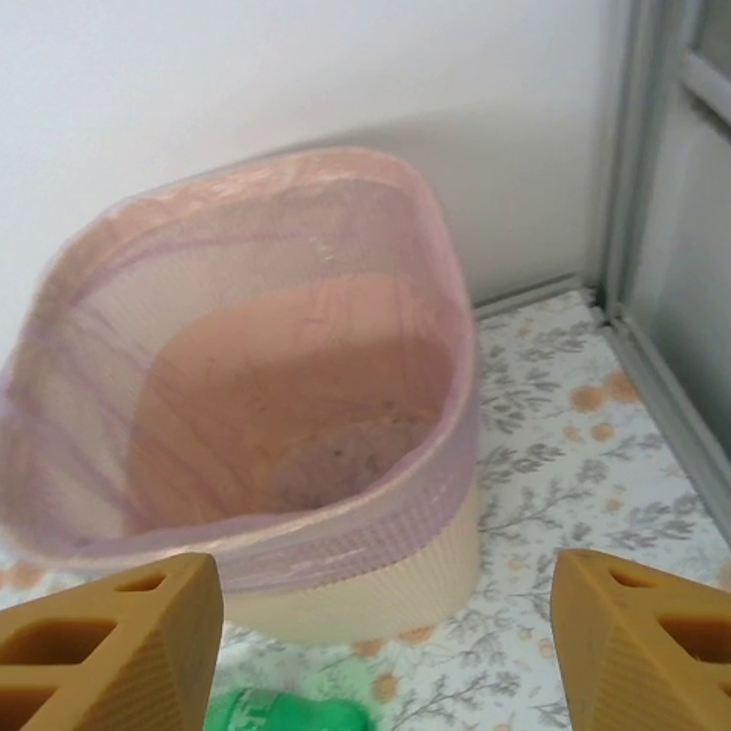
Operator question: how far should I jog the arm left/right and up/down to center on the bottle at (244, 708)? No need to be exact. Approximately 4 inches to the left and 13 inches down.
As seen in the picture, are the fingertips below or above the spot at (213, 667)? The fingertips appear above the spot at (213, 667) in the picture.
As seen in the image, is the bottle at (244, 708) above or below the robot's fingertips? The bottle at (244, 708) appears below the robot's fingertips in the image.
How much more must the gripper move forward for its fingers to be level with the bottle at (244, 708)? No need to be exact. 8 inches forward.
